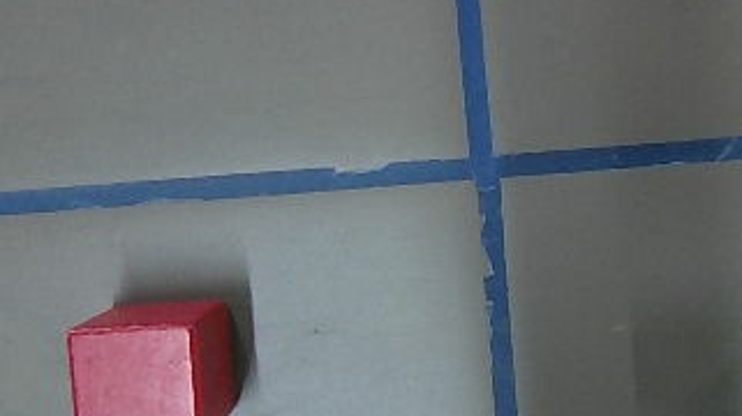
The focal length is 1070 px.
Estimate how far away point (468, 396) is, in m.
0.45
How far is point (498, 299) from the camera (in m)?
0.45
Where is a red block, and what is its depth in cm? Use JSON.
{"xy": [156, 384], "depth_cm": 38.8}
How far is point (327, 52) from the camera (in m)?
0.43
